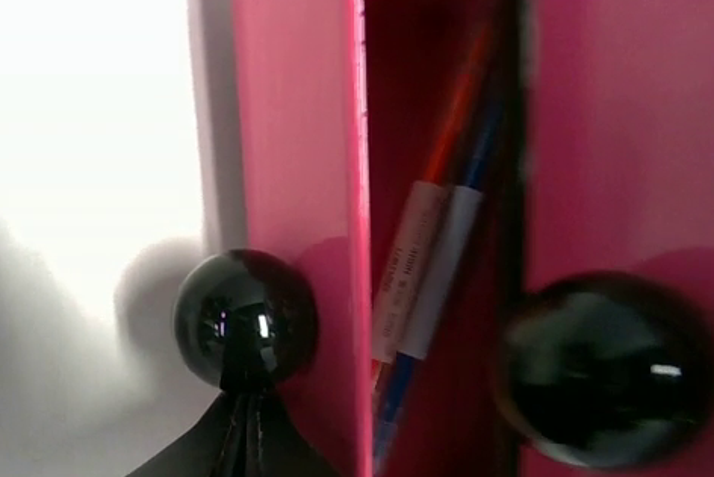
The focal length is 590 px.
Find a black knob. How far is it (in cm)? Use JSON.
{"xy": [247, 305], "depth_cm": 12.1}
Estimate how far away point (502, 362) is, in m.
0.093
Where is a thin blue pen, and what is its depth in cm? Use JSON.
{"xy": [465, 202], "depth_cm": 14.6}
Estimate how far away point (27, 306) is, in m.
0.138
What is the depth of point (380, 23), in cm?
14.6
